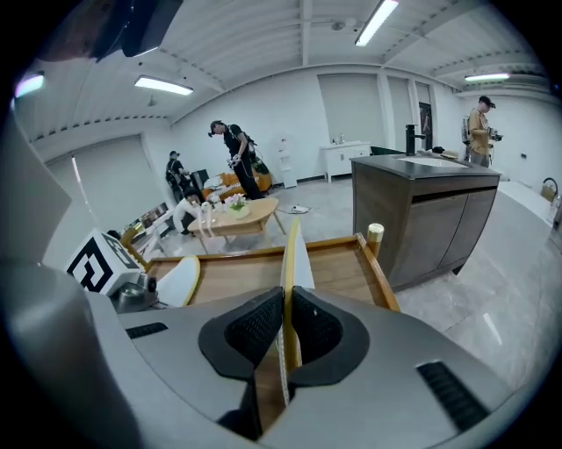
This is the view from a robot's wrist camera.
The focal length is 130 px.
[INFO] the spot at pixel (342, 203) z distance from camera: 6.1 ft
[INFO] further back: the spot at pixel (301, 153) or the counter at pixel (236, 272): the spot at pixel (301, 153)
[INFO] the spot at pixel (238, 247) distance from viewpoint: 4.9 ft
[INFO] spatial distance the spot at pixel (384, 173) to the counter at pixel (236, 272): 1.8 ft
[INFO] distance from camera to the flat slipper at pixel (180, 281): 0.8 ft
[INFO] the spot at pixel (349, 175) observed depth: 9.7 ft
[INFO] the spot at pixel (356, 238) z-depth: 0.7 ft
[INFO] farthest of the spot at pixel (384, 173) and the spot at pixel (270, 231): the spot at pixel (270, 231)
